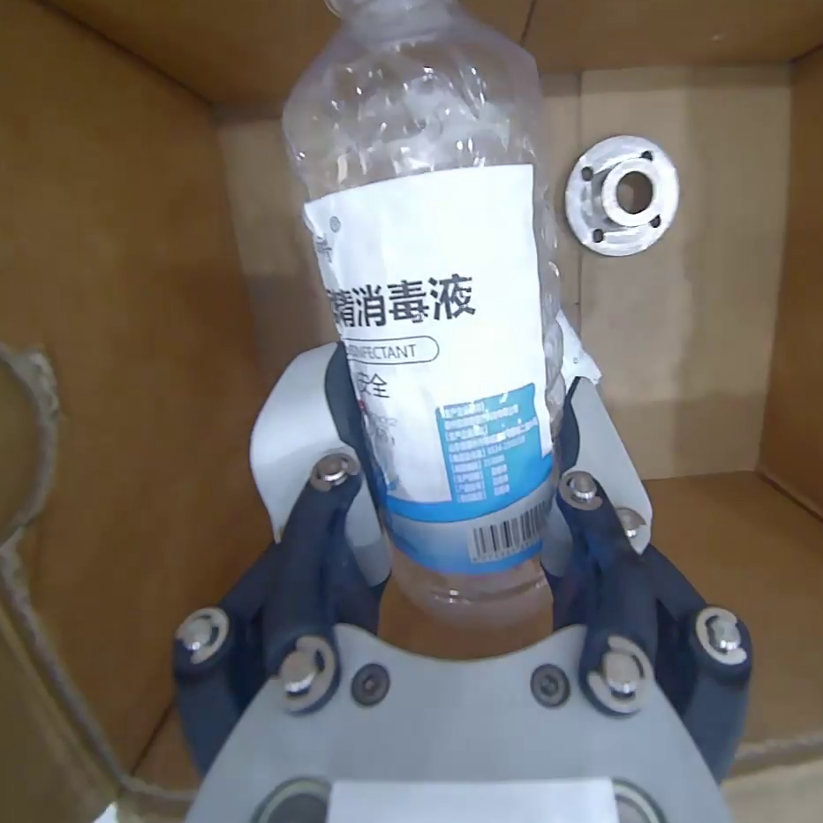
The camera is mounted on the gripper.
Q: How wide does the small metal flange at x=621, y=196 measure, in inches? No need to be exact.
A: Roughly 2 inches.
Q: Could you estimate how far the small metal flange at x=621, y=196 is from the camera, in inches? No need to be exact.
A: Roughly 8 inches.
